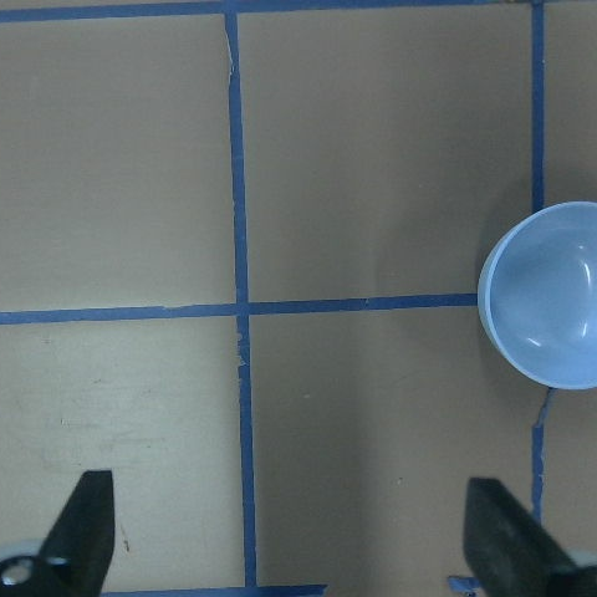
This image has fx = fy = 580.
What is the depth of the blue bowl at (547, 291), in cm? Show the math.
Actual size ≈ 12.9 cm
Opposite edges: (547, 208), (547, 384)
Size in pixels = 384 - 208 = 176 px
Depth = focal length * actual size / size in pixels = 580 * 12.9 / 176 = 42.5 cm
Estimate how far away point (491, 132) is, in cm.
45.9
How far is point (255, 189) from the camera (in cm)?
46.2
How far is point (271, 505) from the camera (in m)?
0.480
